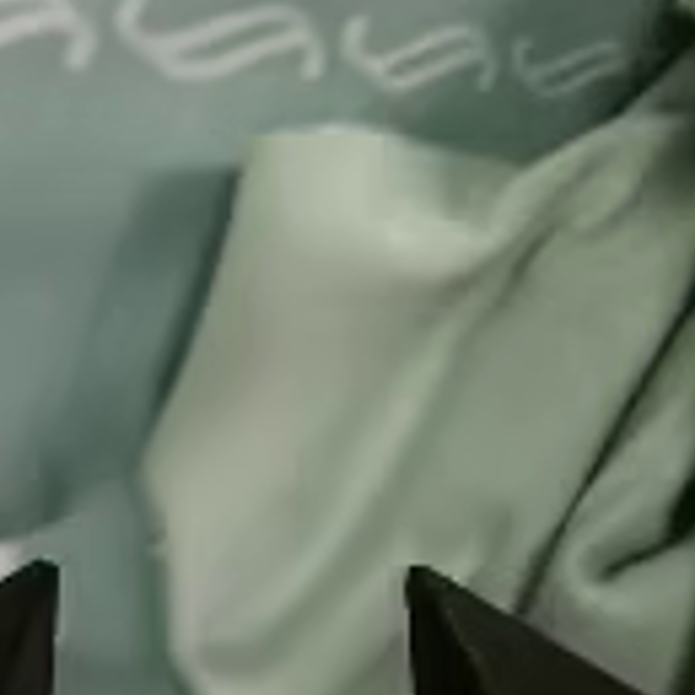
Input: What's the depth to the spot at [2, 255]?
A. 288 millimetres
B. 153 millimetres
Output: B
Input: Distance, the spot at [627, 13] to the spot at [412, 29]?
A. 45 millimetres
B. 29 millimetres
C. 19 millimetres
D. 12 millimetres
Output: A
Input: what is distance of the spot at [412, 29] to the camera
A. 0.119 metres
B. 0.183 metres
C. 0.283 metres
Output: B
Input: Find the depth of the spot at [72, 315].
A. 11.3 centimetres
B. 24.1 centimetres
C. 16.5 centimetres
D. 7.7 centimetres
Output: C
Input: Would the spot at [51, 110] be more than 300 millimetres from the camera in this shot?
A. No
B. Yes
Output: A
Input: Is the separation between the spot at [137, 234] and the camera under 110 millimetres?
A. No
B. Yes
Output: A
